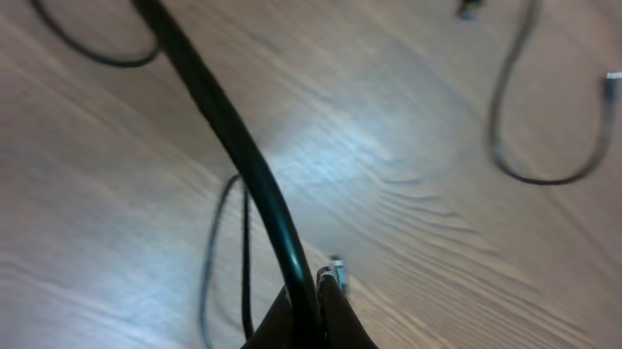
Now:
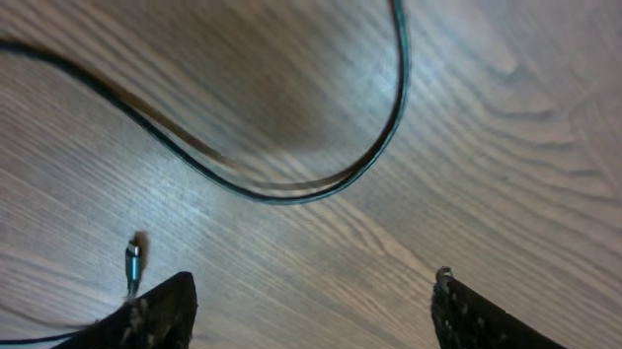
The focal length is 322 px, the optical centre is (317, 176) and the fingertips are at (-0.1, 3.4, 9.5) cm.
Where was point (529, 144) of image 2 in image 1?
[411, 198]
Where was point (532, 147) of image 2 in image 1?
[413, 200]
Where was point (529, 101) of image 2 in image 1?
[404, 174]
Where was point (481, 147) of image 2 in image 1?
[382, 202]
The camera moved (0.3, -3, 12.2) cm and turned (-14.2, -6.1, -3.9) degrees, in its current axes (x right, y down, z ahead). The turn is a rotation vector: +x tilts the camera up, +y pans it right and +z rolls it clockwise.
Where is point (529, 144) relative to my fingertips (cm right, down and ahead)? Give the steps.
In image 1: (411, 198)
Lens distortion: small
Corrected for the turn = (411, 198) rotated by (14.2, 6.1, 3.9) degrees = (452, 125)
Shift in x = 452 - 529 = -77 px
Pixels from centre = 452 - 317 = 135 px
Depth = (focal length * move right - pixels from centre * move ahead) / shift = (322 * 0.3 - 135 * 12.2) / (-77) = (96.6 - 1647) / (-77) = -1550.4 / (-77) = 20.1 cm
Right of the camera: about 13.4 cm
Down from the camera: about -2.0 cm
Offset = (right, down, depth) - fingertips = (13.4, -2.0, 20.1) - (-0.1, 3.4, 9.5) = (13.5, -5.4, 10.6) cm
Between the fingers? no
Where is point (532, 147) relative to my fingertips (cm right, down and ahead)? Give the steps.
In image 1: (413, 200)
Lens distortion: small
Corrected for the turn = (413, 200) rotated by (14.2, 6.1, 3.9) degrees = (454, 127)
Shift in x = 454 - 532 = -78 px
Pixels from centre = 454 - 317 = 137 px
Depth = (focal length * move right - pixels from centre * move ahead) / shift = (322 * 0.3 - 137 * 12.2) / (-78) = (96.6 - 1671.4) / (-78) = -1574.8 / (-78) = 20.2 cm
Right of the camera: about 13.7 cm
Down from the camera: about -1.8 cm
Offset = (right, down, depth) - fingertips = (13.7, -1.8, 20.2) - (-0.1, 3.4, 9.5) = (13.8, -5.2, 10.7) cm
Between the fingers? no
